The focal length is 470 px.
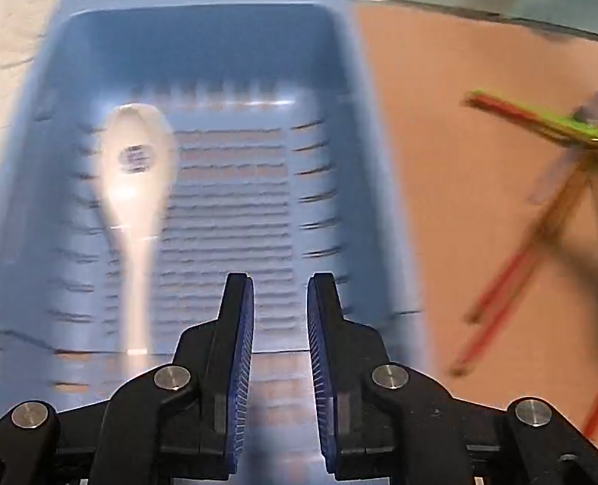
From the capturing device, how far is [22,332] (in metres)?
0.19

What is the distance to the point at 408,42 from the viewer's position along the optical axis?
0.32m

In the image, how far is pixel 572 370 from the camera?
223 millimetres

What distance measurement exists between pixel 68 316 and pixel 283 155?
16.0 centimetres

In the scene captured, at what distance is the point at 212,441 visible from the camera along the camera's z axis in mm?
73

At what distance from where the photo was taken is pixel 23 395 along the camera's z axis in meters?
0.18

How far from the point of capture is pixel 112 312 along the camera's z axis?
0.776 ft

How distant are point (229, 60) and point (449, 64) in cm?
16.1

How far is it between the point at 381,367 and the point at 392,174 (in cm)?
13.0

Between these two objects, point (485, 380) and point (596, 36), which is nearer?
point (485, 380)

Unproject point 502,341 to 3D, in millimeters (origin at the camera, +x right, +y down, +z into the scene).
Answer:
(107, 56, 230)

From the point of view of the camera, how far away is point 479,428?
0.249 ft

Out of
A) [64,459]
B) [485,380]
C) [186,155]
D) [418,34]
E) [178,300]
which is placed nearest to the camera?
[64,459]

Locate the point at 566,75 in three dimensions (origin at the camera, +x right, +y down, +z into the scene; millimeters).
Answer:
(220, -126, 318)

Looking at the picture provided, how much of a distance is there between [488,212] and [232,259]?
15.0cm

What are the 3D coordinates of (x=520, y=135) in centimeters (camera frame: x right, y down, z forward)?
(15.1, -6.8, 28.7)

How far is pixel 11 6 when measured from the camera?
0.33m

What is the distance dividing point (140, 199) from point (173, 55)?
0.10m

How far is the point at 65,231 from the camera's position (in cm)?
24.1

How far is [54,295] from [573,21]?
0.52 meters

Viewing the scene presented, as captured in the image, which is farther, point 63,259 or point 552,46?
point 552,46

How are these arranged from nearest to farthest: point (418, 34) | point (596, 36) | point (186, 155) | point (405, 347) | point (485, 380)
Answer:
1. point (405, 347)
2. point (485, 380)
3. point (186, 155)
4. point (418, 34)
5. point (596, 36)

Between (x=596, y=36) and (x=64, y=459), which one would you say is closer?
(x=64, y=459)
